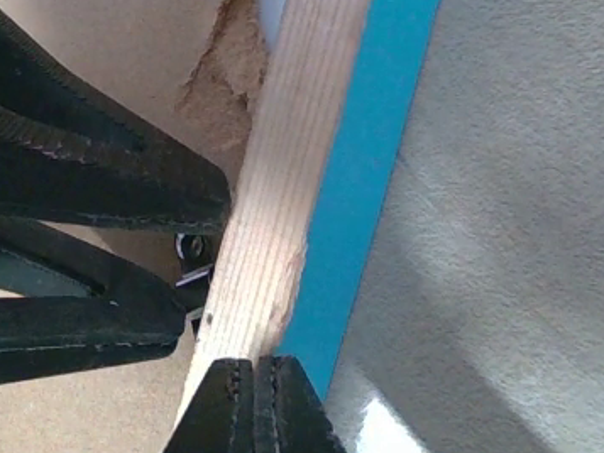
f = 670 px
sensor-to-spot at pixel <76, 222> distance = 86 mm.
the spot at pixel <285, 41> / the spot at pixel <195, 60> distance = 34 mm.
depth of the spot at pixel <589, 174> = 90 mm.
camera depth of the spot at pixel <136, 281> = 115 mm.
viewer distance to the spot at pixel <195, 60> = 121 mm.
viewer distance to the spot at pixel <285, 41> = 92 mm.
